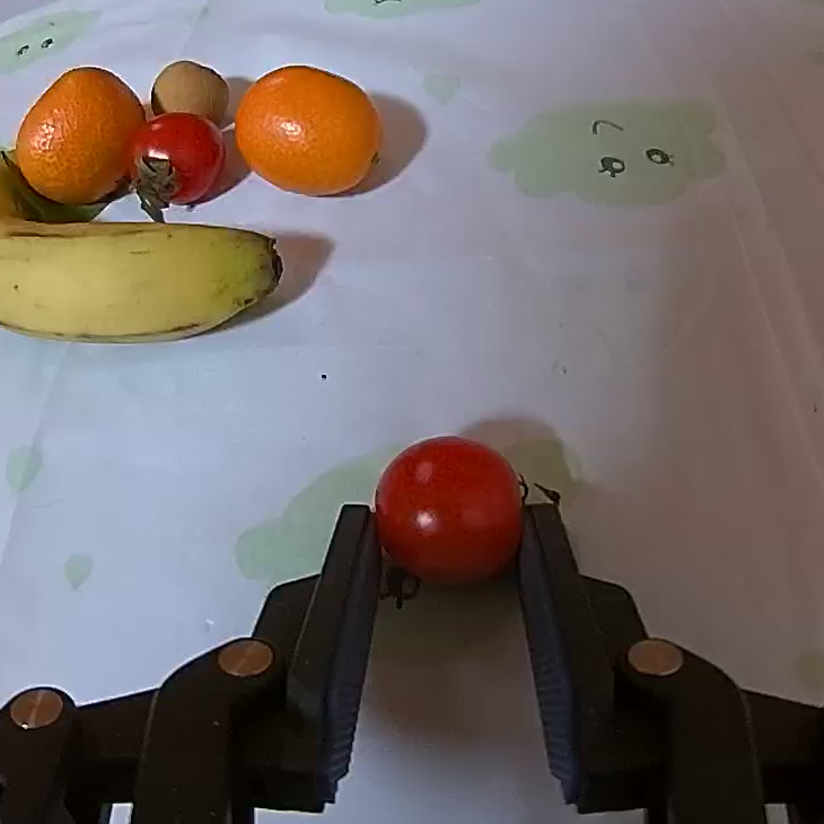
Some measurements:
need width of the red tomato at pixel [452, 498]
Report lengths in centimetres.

2.5 centimetres

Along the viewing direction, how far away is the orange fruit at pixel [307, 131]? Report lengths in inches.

6.6 inches

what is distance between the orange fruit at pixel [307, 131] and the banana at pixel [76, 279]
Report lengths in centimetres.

6.7 centimetres

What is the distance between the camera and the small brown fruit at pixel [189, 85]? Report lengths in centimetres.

19.4 centimetres

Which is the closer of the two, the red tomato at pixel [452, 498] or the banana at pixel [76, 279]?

The red tomato

